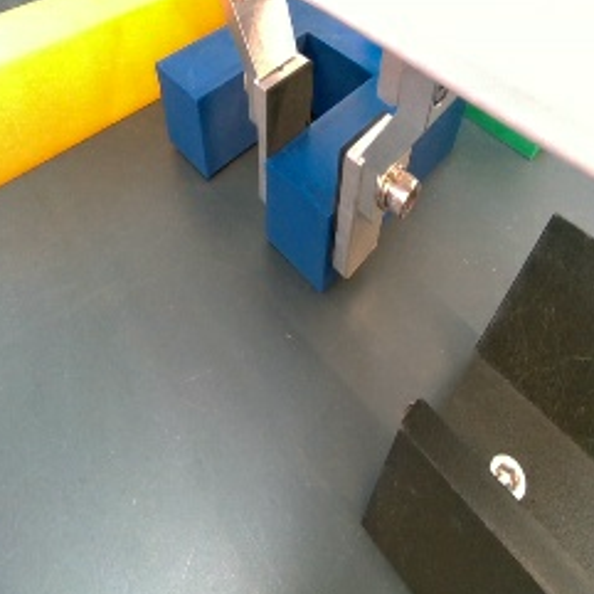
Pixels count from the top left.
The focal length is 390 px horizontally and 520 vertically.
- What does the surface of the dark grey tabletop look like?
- It is mostly smooth and plain, with a soft sheen and a few faint specks.
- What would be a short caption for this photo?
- Robot wrist view of a tabletop workspace
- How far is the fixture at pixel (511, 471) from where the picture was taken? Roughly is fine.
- 10 centimetres
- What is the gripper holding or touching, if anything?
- A blue block
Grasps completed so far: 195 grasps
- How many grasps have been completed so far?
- 195 grasps have been completed so far.
